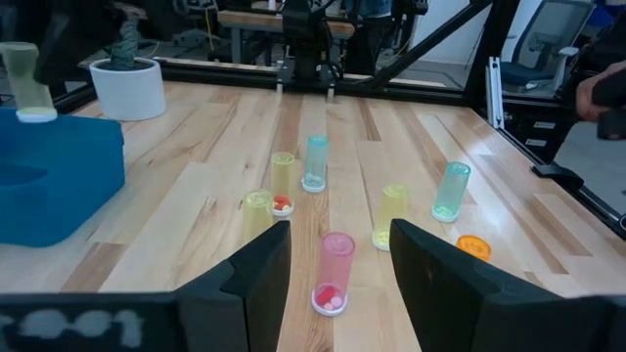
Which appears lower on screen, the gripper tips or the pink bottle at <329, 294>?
the pink bottle at <329, 294>
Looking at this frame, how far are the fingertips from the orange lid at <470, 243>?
~0.151 m
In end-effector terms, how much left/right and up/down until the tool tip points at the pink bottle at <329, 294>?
0.000 m left, then 0.101 m down
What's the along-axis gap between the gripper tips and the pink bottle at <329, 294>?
~0.090 m
